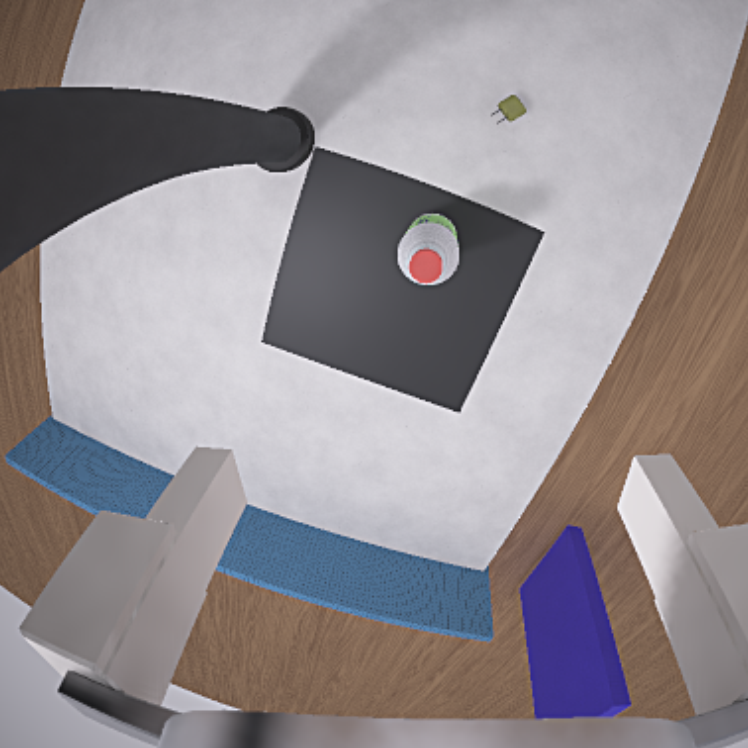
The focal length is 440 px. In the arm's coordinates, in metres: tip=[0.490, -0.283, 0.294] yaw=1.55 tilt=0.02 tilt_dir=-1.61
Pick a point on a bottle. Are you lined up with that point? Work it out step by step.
Bottle: pixel (428, 260)
Going straight down, the gripper lands at: (442, 253)
Error right in the image ≈ -0.013 m
Error up in the image ≈ 0.000 m
Image right, in the arm's axes = (cos(yaw), sin(yaw)) = (cos(1.55), sin(1.55)) = (0.021, 1.000)
Image up, in the arm's axes = (-sin(yaw), cos(yaw)) = (-1.000, 0.021)
Move = error right × image right + error up × image up = -0.013 × (0.021, 1.000) + 0.000 × (-1.000, 0.021) = (0.000, -0.013) m
Target = tip + move = (0.490, -0.283) + (0.000, -0.013) = (0.490, -0.296) m
Length of the move = √(0.000² + (-0.013)²) = 0.013 m
Lined up (within 0.02 m)? 0.013 < 0.02, so yes
